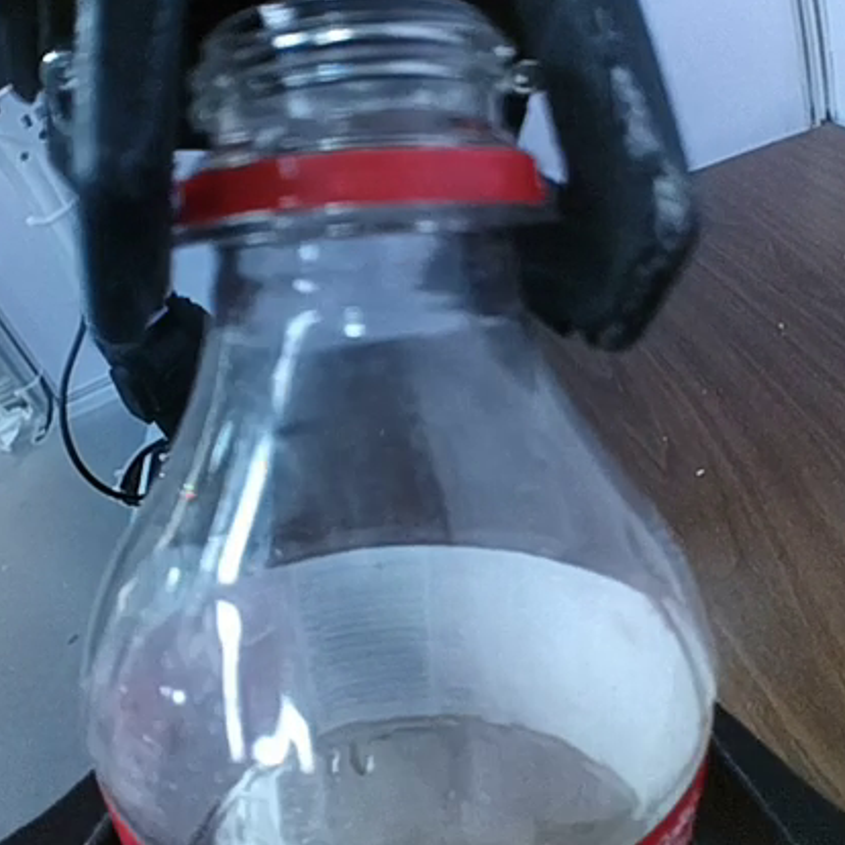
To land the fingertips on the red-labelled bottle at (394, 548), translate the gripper 0.4 cm left, 4.6 cm up and 1.3 cm back.
